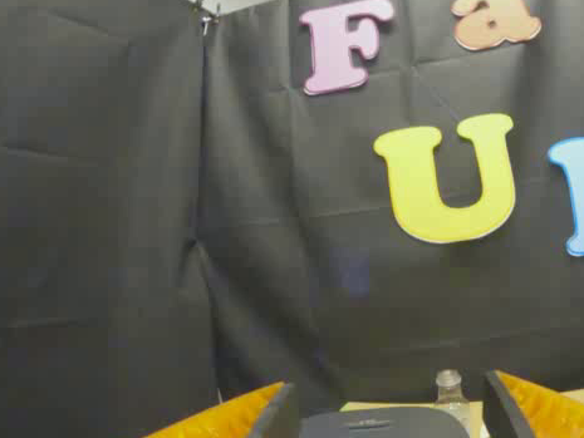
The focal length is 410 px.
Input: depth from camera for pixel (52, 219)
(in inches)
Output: approximately 32.0 inches
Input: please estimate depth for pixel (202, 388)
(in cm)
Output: approximately 104.2 centimetres
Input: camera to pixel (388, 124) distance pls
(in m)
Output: approximately 0.979 metres
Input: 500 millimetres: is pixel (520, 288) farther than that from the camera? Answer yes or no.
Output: yes
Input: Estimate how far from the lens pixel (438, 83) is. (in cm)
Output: approximately 93.7 centimetres
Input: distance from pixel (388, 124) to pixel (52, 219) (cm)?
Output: approximately 87.6 centimetres
